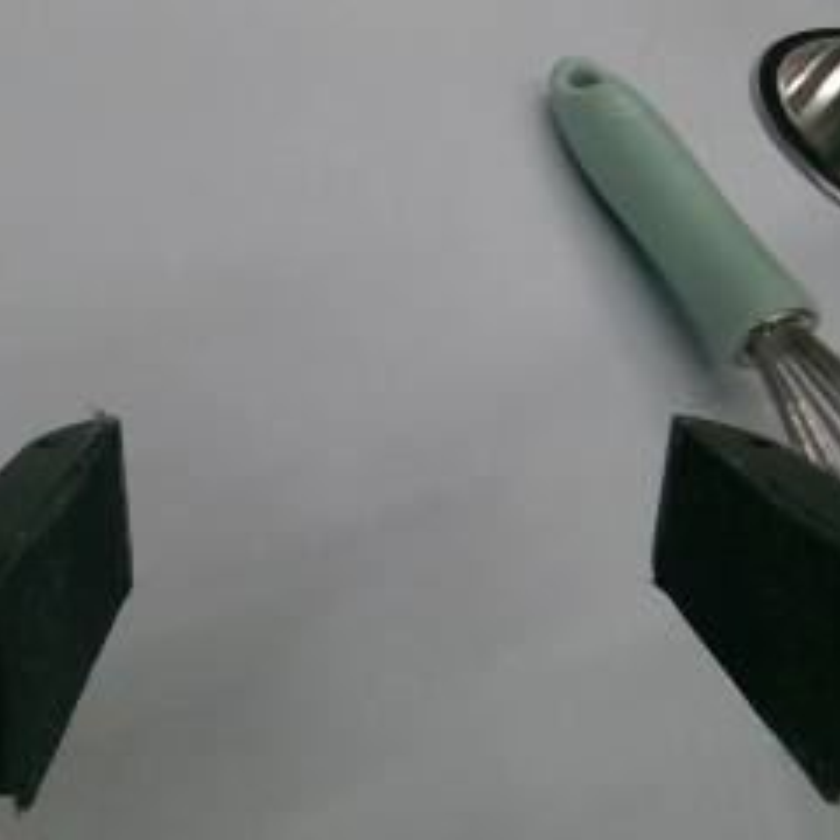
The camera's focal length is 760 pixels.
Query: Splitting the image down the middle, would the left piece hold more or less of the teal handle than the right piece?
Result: less
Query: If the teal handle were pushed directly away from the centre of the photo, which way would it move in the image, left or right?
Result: right
